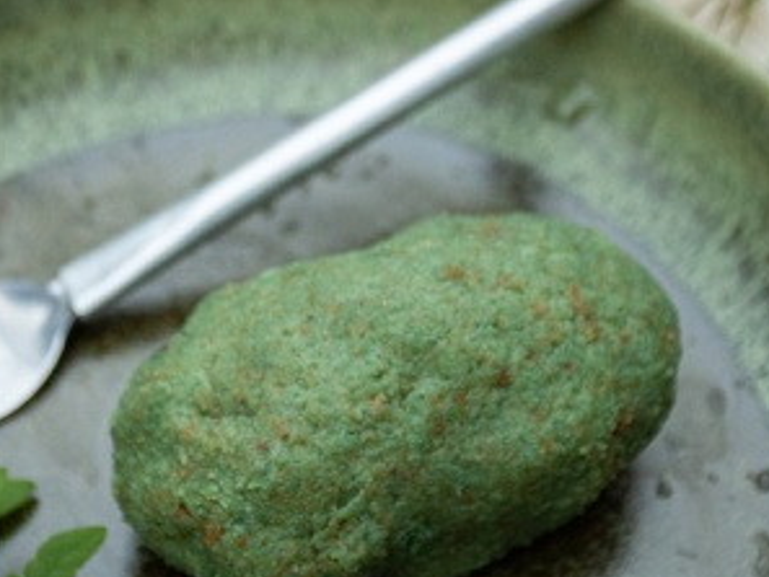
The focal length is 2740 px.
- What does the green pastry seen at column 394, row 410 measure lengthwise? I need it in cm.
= 7.6
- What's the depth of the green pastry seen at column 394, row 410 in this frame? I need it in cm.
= 35.3
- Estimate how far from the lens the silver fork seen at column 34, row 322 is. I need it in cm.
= 38.4
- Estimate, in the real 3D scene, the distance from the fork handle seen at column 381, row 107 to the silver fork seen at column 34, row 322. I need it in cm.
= 5.8
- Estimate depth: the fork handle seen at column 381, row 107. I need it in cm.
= 39.3
